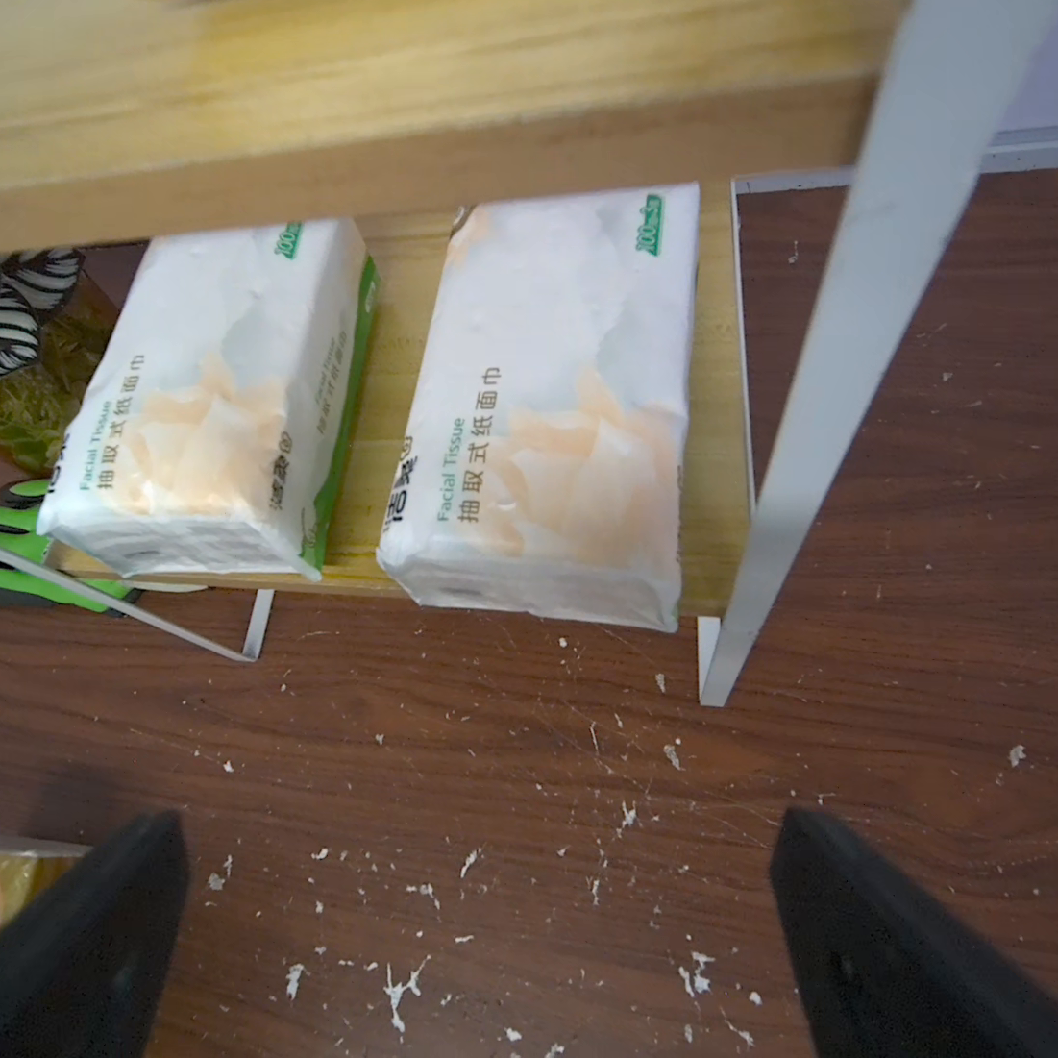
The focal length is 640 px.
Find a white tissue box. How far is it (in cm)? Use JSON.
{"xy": [535, 491], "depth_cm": 18.5}
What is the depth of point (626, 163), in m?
0.081
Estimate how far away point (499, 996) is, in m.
0.322
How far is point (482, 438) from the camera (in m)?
0.201
